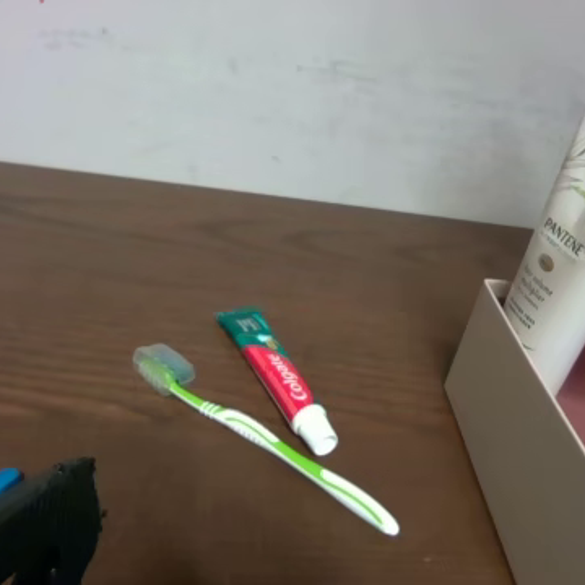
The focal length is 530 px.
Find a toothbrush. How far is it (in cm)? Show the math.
Pixel: (164, 368)
Edge pixels: (137, 349), (382, 532)
Size in the image = √((382 − 137)² + (532 − 349)²) = 306 px
True size ≈ 18.5 cm
Distance = focal length × true size / size in the image = 530 × 18.5 / 306 = 32.0 cm
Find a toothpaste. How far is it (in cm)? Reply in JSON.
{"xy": [244, 324], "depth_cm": 37.5}
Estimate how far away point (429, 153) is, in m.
0.59
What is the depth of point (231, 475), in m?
0.28
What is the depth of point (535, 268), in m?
0.28
